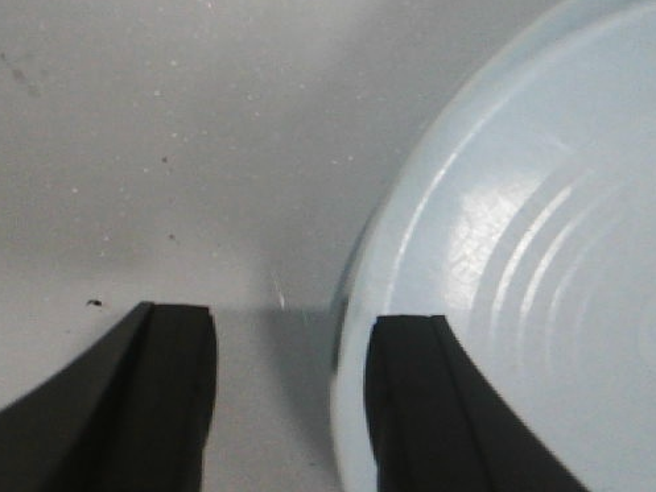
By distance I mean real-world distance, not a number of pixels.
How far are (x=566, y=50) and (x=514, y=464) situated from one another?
92 millimetres

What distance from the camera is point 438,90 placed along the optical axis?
140 mm

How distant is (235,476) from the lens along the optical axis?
166mm

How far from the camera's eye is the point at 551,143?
14.3 centimetres

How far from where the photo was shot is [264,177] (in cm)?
14.1

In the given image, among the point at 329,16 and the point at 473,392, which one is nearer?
the point at 473,392

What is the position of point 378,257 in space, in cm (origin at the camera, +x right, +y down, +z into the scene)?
(1.1, 0.3, 14.1)

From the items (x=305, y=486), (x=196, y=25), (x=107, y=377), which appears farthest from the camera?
(x=305, y=486)

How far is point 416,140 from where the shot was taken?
0.143 meters

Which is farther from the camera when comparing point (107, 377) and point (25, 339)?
point (25, 339)

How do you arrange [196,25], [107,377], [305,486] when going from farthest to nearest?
[305,486], [196,25], [107,377]

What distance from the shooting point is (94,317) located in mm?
147

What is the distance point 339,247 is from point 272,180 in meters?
0.022

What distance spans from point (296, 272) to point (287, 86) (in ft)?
0.139

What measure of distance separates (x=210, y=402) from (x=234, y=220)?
0.045m

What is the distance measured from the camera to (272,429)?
16.3 cm

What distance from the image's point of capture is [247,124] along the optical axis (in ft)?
0.450

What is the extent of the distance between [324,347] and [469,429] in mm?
73

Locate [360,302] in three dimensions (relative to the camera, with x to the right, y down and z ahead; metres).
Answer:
(0.007, 0.013, 0.145)

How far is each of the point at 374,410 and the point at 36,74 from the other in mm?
93

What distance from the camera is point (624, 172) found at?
0.148 meters

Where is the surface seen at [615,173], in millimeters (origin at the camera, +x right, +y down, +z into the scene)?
(64, -16, 148)

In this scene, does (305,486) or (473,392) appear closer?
(473,392)
